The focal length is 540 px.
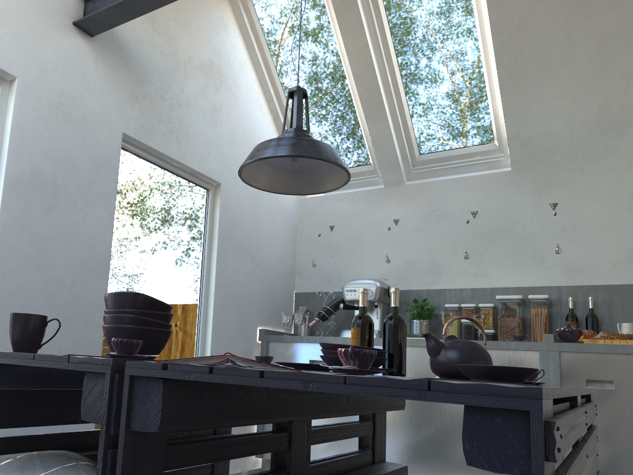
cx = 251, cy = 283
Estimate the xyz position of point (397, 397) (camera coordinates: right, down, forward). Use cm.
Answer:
(22, 17, 80)

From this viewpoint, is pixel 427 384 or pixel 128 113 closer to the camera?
pixel 427 384

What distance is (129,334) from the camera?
167 cm

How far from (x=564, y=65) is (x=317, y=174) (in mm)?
2347

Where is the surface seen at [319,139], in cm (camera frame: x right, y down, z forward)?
(62, -126, 474)

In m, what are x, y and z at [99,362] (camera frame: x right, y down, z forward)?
(-0.33, 0.17, 1.17)

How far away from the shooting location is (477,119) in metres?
4.06

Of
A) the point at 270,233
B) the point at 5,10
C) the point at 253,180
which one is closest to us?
the point at 253,180

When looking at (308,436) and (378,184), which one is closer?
(308,436)

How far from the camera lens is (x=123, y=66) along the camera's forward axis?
10.7 feet

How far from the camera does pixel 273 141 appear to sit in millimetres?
1932

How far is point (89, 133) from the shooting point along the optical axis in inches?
119

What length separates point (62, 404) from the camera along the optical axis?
76.1 inches

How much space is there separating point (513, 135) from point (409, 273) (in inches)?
48.8

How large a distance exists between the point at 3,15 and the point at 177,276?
178 cm

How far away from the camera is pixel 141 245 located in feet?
11.2

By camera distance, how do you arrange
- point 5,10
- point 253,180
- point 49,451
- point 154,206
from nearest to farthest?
point 49,451 → point 253,180 → point 5,10 → point 154,206

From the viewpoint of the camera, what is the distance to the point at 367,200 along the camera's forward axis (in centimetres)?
463

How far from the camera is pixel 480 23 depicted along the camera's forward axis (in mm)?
3640

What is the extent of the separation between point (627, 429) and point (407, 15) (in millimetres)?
2975

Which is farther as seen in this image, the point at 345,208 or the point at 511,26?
the point at 345,208

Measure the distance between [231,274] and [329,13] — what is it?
2.08 m

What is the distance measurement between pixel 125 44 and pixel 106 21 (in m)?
0.37
